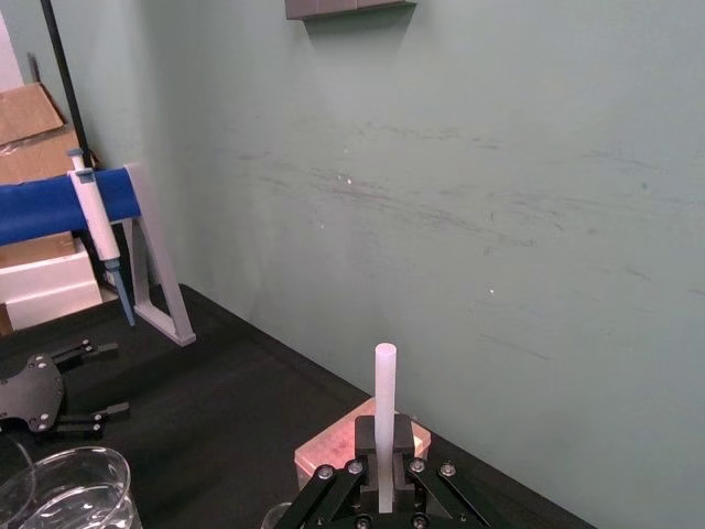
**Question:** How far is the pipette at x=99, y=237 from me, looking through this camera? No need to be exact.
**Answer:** 56 cm.

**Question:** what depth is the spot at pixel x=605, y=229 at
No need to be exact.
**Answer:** 57 cm.

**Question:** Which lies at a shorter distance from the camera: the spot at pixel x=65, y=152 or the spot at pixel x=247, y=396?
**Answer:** The spot at pixel x=247, y=396.

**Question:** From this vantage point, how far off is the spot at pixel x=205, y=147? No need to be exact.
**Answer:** 117 cm.

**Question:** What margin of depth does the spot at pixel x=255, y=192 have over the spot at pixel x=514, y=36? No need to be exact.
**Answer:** 51 cm.

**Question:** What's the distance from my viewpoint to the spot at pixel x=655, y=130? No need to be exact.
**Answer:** 50 cm.

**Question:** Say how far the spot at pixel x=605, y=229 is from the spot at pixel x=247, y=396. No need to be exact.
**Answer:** 52 cm.

